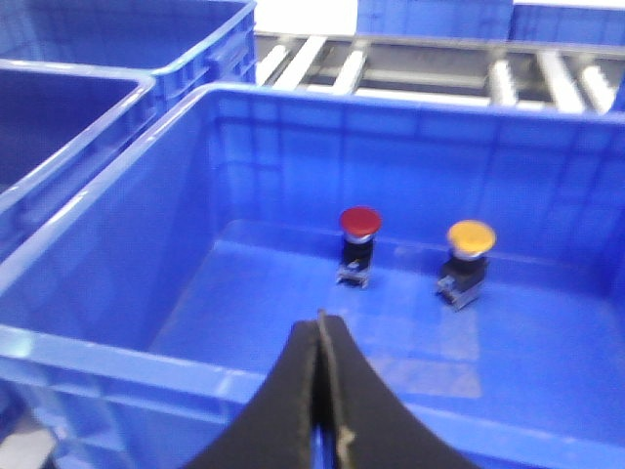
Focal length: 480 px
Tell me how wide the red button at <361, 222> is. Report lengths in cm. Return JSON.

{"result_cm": 3.7}

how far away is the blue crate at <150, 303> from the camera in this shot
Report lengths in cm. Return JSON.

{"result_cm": 41.0}

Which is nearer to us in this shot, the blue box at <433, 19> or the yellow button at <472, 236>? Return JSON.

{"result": "yellow button"}

